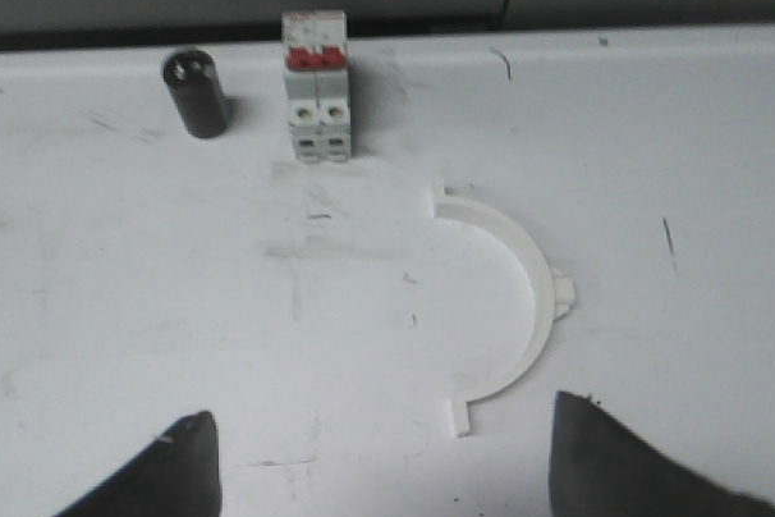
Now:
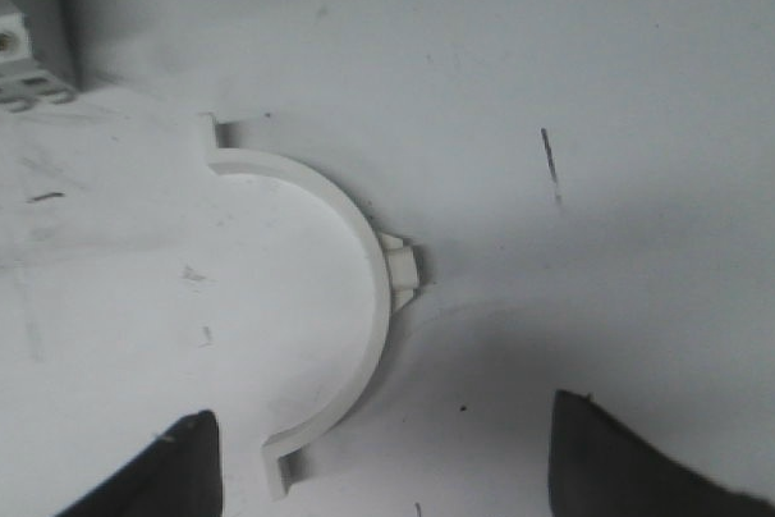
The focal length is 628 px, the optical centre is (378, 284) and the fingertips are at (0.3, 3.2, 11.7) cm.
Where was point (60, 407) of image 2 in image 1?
[306, 354]
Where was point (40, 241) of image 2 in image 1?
[311, 243]
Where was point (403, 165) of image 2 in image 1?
[565, 227]
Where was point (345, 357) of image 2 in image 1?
[511, 350]
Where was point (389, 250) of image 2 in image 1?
[556, 276]
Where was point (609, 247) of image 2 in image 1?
[712, 304]
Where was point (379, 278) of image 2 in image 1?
[543, 297]
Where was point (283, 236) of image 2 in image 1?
[474, 262]
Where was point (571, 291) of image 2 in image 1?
[683, 330]
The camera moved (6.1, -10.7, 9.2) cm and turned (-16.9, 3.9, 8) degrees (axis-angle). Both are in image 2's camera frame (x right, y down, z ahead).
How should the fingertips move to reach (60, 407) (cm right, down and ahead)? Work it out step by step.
In image 1: (306, 354)
Lens distortion: small
Corrected for the turn = (306, 354) rotated by (16.9, -3.9, -8) degrees = (259, 180)
Disparity in y = 180 − 407 = -227 px
Pixels from centre = 180 − 284 = -104 px
Depth = (focal length × move down − pixels from centre × move ahead) ÷ disparity = (628 × (-10.7) − (-104) × 9.2) ÷ (-227) = (-6719.6 − (-956.8)) ÷ (-227) = -5762.8 ÷ (-227) = 25.4 cm
Right of the camera ≈ -12.7 cm
Down from the camera ≈ 4.9 cm
Offset = (right, down, depth) − fingertips = (-12.7, 4.9, 25.4) − (0.3, 3.2, 11.7) = (-13.0, 1.7, 13.7) cm
Is that point where the fingertips would close? no
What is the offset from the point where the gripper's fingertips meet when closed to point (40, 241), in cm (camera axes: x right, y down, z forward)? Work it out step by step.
In image 1: (311, 243)
Lens distortion: small
Corrected for the turn = (311, 243) rotated by (16.9, -3.9, -8) degrees = (242, 61)
Disparity in x = 242 − 40 = 202 px
Pixels from centre = 242 − 378 = -136 px
Depth = (focal length × move right − pixels from centre × move ahead) ÷ disparity = (628 × 6.1 − (-136) × 9.2) ÷ 202 = (3830.8 − (-1251.2)) ÷ 202 = 5082 ÷ 202 = 25.2 cm
Right of the camera = (x − centre x) × depth ÷ focal length = (40 − 378) × 25.2 ÷ 628 = -13.6 cm
Down from the camera = (y − centre y) × depth ÷ focal length = (241 − 284) × 25.2 ÷ 628 = -1.7 cm
Offset = (right, down, depth) − fingertips = (-13.6, -1.7, 25.2) − (0.3, 3.2, 11.7) = (-13.9, -4.9, 13.5) cm
Is that point where the fingertips would close? no
